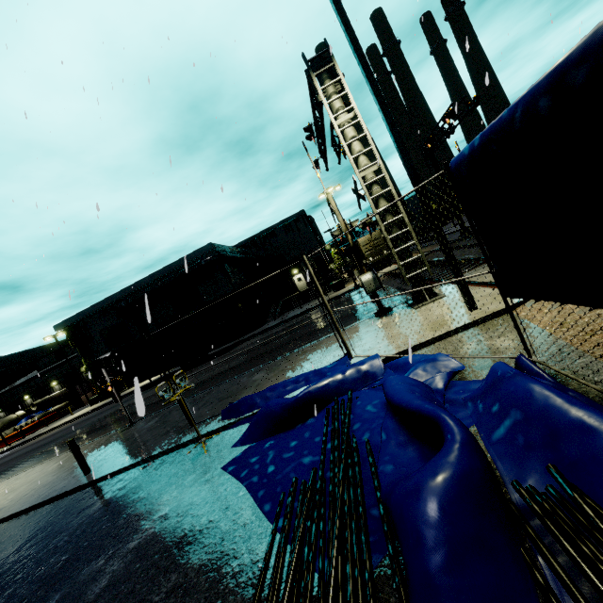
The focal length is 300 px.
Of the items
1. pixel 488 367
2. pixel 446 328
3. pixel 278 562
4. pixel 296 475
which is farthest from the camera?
pixel 446 328

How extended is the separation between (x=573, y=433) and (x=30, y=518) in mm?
12308

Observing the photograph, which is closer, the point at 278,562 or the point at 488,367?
the point at 278,562

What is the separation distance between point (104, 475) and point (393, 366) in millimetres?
8515

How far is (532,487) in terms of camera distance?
257 centimetres

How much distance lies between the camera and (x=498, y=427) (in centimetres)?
342

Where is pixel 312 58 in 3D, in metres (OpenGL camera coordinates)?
(0.34, 7.69, -9.56)

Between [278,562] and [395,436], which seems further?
[395,436]

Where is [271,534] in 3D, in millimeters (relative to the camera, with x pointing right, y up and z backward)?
(-351, -2757, -3564)

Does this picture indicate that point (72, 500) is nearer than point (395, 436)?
No

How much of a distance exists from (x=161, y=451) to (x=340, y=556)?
7.03 metres

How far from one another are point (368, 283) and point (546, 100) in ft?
29.9

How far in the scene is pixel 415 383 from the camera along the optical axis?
4762 millimetres

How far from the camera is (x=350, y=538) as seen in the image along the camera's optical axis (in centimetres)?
287

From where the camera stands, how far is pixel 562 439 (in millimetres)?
2750

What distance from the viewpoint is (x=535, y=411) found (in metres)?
3.10

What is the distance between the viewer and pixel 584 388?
3600mm

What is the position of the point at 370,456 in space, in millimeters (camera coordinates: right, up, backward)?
(903, -2020, -3930)

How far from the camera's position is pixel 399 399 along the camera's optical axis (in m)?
4.16

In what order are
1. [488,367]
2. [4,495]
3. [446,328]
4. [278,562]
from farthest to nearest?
[4,495] → [446,328] → [488,367] → [278,562]

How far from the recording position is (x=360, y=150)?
393 inches

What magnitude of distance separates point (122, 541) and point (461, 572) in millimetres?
5535

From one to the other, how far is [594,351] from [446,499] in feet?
11.3
